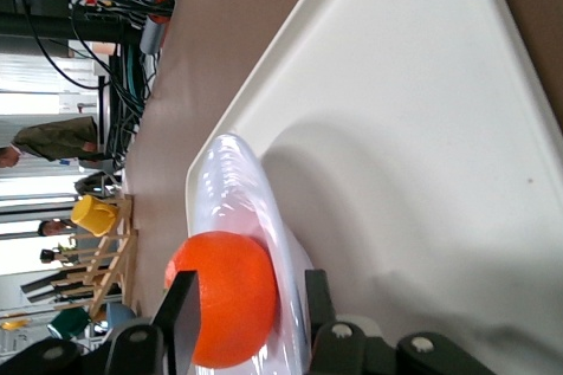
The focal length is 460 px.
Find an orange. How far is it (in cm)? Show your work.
Pixel: (234, 266)
Opposite edges: (203, 233), (249, 357)
Span in the image = sqrt((249 - 203)**2 + (357 - 233)**2) = 132 px
Physical span ~ 5.9 cm
Depth = focal length * physical span / span in the image = 460 * 5.9 / 132 = 20.6 cm
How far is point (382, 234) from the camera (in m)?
0.185
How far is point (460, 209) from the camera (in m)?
0.148
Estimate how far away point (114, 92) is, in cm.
105.9
